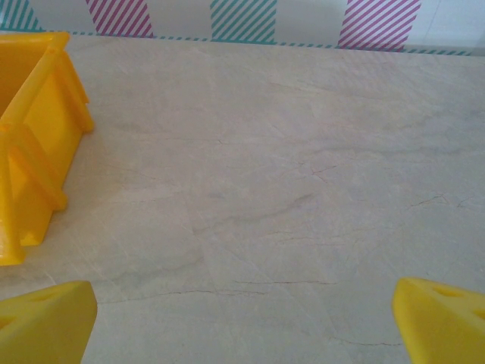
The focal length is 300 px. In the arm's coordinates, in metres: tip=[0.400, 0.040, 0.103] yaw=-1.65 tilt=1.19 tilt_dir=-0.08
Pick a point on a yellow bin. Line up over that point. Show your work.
Yellow bin: pixel (38, 152)
Going straight down, the gripper lands at: (241, 359)
Error right in the picture ≈ -0.136 m
Error up in the picture ≈ 0.112 m
Picture right, in the arm's axes = (cos(yaw), sin(yaw)) = (cos(-1.65), sin(-1.65)) = (-0.079, -0.997)
Picture up, in the arm's axes = (-sin(yaw), cos(yaw)) = (0.997, -0.079)
Move = error right × picture right + error up × picture up = -0.136 × (-0.079, -0.997) + 0.112 × (0.997, -0.079) = (0.122, 0.127) m
New position = tip + move = (0.400, 0.040) + (0.122, 0.127) = (0.522, 0.167) m
Distance to move = √(0.122² + 0.127²) = 0.176 m
Lined up already (within 0.02 m)? 0.176 ≥ 0.02, so no
